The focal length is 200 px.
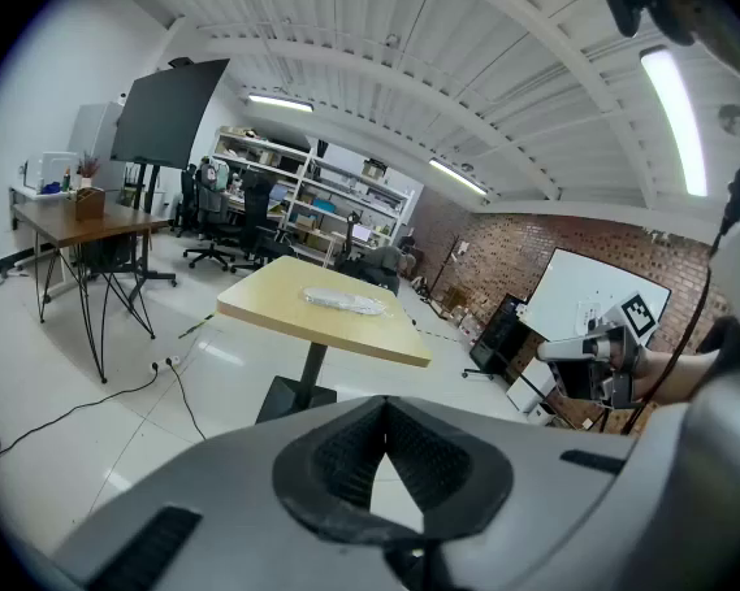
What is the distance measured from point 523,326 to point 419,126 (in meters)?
3.418

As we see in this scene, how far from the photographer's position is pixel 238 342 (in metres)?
1.227

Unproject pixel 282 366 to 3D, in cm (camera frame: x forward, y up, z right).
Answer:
(120.4, -46.9, -58.0)

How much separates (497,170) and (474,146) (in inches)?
27.57

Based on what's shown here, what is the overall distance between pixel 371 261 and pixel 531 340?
7.966 feet

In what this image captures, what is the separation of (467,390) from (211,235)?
3364 millimetres

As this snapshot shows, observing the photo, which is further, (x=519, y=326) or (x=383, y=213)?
(x=383, y=213)

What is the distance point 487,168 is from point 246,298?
4.101 metres

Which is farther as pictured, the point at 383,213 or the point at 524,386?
the point at 383,213

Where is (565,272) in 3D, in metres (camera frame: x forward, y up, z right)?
(1.406, 0.248, 1.887)

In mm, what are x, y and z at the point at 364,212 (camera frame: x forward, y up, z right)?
(4735, 2088, -143)

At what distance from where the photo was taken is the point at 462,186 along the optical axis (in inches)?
149.86

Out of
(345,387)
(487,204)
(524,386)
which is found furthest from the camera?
(487,204)

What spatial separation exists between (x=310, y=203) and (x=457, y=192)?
10.159 feet

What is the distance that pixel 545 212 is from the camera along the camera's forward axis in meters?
2.340

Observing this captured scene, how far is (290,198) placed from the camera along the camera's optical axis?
316.9cm

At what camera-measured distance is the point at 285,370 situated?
1.182m

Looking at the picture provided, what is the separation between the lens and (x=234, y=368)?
3.362 feet

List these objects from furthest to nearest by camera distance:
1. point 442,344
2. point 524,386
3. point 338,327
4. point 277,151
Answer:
point 277,151 > point 442,344 > point 524,386 > point 338,327

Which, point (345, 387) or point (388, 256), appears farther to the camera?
point (388, 256)

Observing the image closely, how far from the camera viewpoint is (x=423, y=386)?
158.1 cm

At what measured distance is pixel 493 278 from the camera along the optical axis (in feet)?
10.268

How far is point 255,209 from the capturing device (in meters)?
1.903
